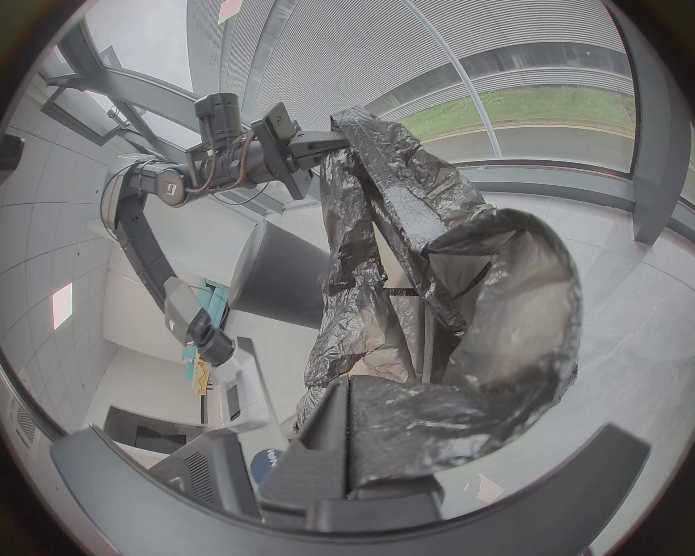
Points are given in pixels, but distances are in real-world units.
distance from the spot at pixel (218, 338) to the spot at pixel (193, 190): 35.7 cm
the spot at pixel (218, 338)/the spot at pixel (251, 423) farther from lens: the spot at pixel (218, 338)
the spot at pixel (271, 258) depth estimate: 52.6 cm
the spot at pixel (288, 389) depth: 97.1 cm
the spot at pixel (271, 258) → the spot at pixel (288, 389) length: 84.2 cm
